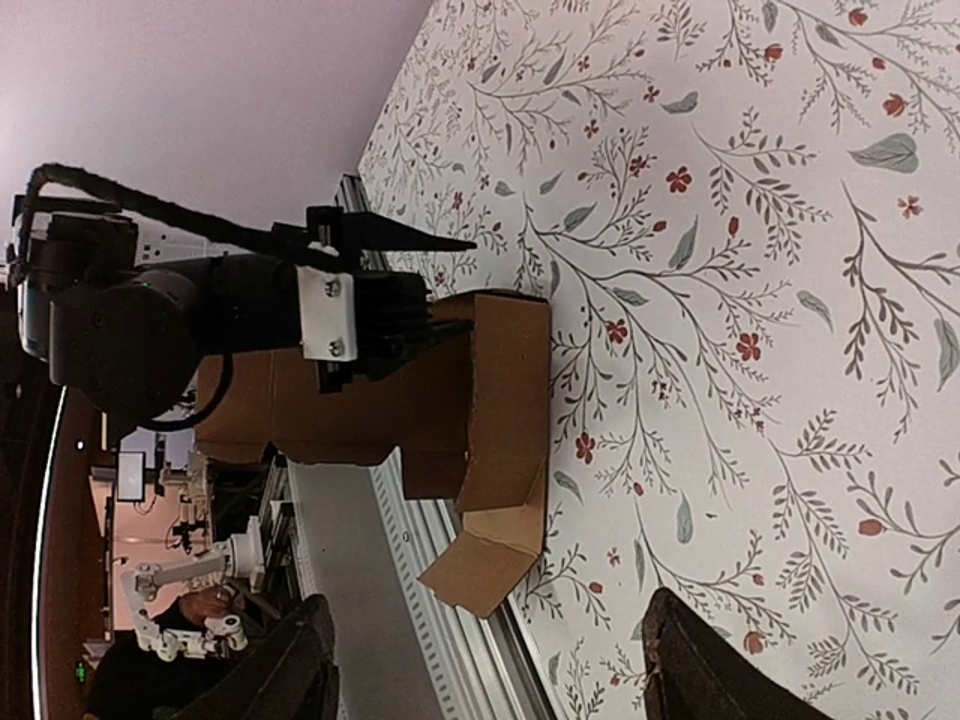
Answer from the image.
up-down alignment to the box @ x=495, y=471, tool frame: down by 11 centimeters
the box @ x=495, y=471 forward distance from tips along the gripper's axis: 20 centimeters
